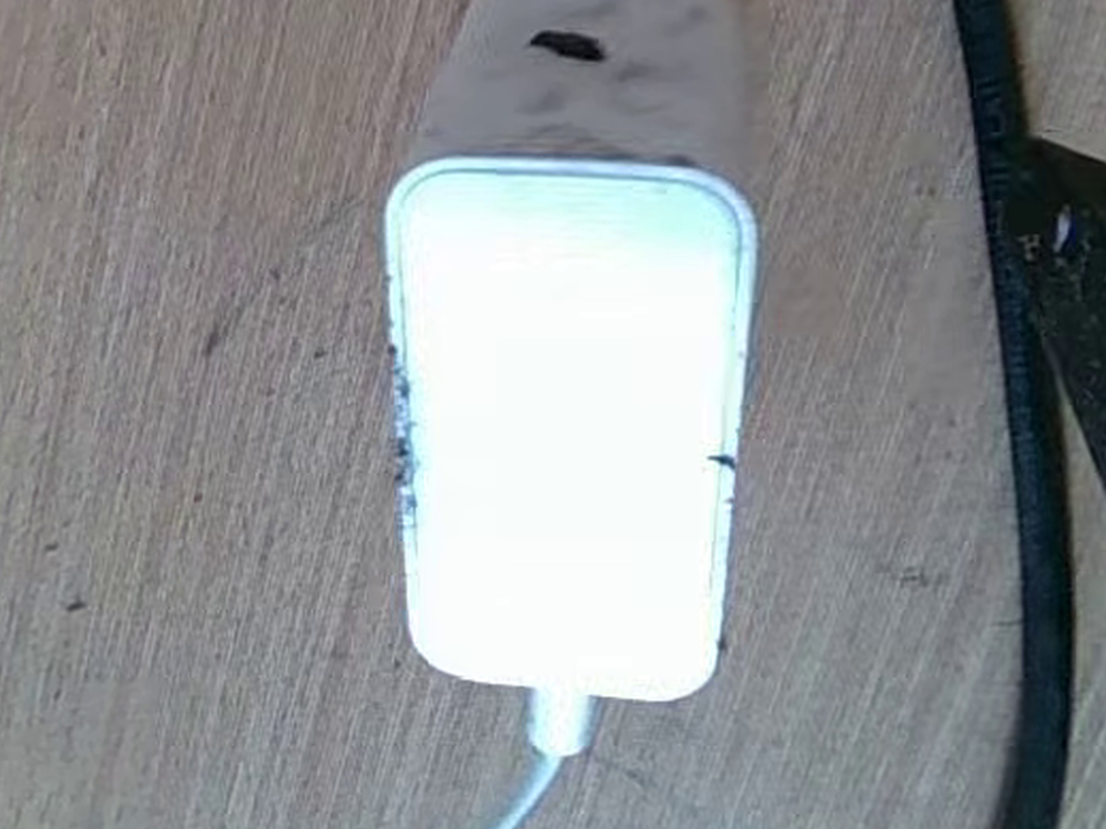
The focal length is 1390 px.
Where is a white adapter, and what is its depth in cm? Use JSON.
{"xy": [574, 231], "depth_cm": 10.2}
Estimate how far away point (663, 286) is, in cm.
10.3
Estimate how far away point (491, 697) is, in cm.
17.6
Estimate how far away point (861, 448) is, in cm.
16.1
